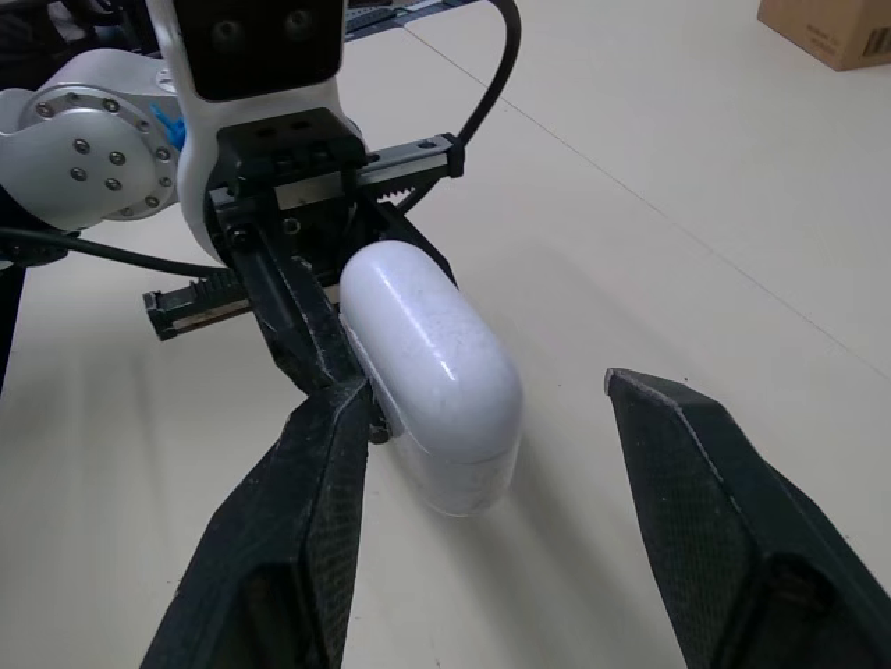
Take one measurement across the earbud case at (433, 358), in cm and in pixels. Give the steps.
Real size ≈ 5.8 cm
Endpoints: (384, 240), (494, 501)
Apparent size = √((494 − 384)² + (501 − 240)²) = 283 px
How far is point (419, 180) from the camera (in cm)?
17.1
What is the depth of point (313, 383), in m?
0.109
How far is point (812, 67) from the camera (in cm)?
44.2
